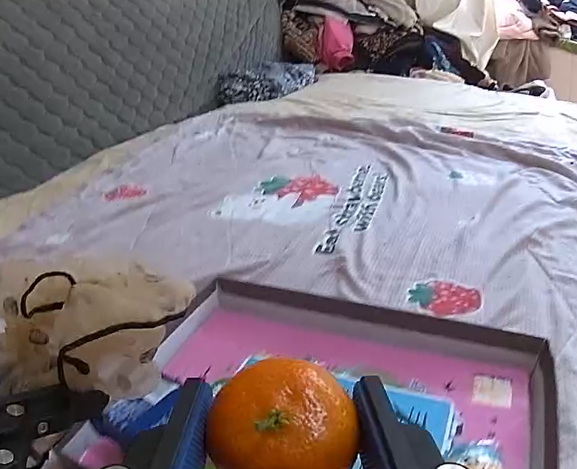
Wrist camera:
the tray at [544, 406] z distance from camera (mm): 268
camera-nearest of the surface at [145, 84] and the surface at [362, 92]: surface at [145, 84]
camera-to-surface at [402, 105] distance (mm): 1194
farther one between the surface at [200, 230] and the surface at [219, 68]: surface at [219, 68]
